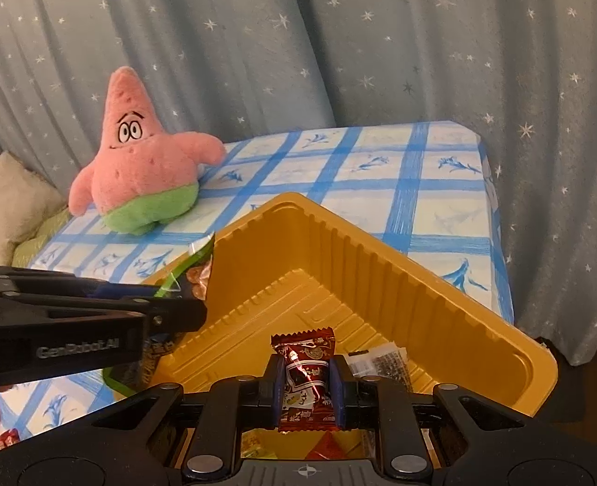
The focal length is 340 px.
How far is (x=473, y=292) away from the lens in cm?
26.0

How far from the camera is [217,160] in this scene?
500 millimetres

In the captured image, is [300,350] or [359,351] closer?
[300,350]

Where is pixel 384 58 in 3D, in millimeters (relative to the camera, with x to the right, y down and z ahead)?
(156, -347, 575)

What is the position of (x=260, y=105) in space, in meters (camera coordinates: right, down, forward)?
(-0.078, -0.282, 0.673)

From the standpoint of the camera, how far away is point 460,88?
0.526 m

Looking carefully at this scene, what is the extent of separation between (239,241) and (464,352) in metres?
0.207

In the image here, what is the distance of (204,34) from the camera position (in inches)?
26.40

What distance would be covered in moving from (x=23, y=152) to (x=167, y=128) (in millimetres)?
861

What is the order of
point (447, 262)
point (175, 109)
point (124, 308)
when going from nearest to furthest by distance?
point (124, 308) < point (447, 262) < point (175, 109)

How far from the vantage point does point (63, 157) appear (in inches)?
41.22

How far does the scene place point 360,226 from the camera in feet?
1.211

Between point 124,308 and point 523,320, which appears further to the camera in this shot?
point 523,320

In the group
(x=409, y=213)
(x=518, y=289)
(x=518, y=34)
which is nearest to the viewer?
(x=409, y=213)

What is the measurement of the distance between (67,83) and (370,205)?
3.154 feet

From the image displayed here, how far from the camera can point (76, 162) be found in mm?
1059

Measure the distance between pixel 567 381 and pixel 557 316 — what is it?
210 mm

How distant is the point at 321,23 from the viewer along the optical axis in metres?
0.560

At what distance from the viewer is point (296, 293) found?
12.39 inches

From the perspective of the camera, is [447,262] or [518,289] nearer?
[447,262]

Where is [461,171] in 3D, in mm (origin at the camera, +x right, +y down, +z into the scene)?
(206, -95, 407)

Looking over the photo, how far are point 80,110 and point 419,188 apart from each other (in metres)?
0.972

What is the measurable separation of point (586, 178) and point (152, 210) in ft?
2.657
